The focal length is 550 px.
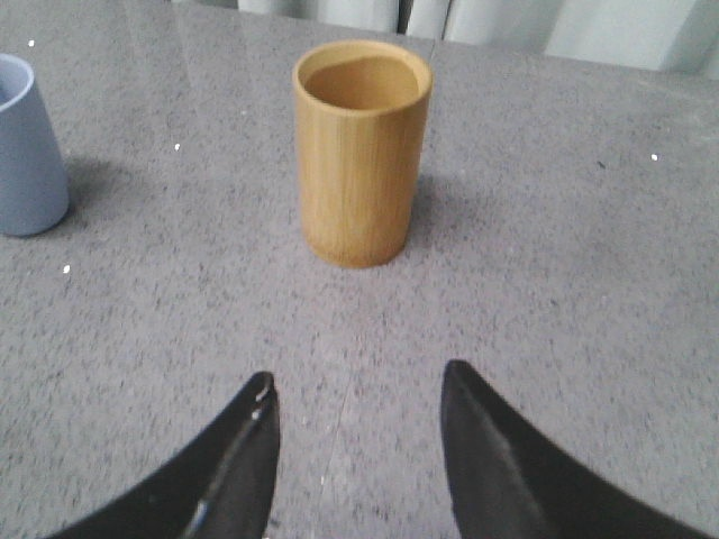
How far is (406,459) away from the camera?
0.297 m

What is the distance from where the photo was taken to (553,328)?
36.1cm

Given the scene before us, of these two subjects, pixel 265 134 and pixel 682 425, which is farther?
pixel 265 134

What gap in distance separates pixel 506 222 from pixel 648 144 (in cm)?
18.5

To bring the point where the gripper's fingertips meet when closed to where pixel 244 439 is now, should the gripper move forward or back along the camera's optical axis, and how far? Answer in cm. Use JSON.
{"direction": "back", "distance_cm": 3.1}

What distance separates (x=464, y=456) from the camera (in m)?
0.096

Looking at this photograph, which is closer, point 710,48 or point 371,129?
point 371,129

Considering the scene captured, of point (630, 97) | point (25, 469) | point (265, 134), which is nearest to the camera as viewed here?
point (25, 469)

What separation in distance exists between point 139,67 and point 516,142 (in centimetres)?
36.8

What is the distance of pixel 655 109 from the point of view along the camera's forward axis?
54.4 cm

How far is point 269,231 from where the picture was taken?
40.6 cm

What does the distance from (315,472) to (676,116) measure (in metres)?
0.482

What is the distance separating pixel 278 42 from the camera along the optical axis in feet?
1.954

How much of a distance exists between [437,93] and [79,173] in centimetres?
33.0

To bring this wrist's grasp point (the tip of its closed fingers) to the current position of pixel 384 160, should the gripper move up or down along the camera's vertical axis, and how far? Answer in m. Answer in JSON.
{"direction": "up", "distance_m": 0.087}

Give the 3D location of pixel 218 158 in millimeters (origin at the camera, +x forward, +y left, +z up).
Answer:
(459, 114, 81)

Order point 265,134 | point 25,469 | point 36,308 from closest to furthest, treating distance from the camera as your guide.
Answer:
point 25,469
point 36,308
point 265,134

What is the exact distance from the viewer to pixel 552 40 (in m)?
0.641

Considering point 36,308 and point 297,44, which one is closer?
point 36,308

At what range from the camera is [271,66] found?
56.2cm

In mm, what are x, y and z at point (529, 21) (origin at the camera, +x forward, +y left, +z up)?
(616, -192, 259)

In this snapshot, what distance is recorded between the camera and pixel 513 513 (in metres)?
0.071

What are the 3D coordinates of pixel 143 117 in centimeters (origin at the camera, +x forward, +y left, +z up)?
(49.3, 18.8, 12.3)

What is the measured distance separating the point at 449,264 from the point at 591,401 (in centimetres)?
12.6

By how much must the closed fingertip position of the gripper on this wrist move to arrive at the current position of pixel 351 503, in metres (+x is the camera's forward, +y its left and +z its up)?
(0.164, 0.005, -0.092)

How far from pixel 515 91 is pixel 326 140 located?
12.65 inches

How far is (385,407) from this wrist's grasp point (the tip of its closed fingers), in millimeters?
208
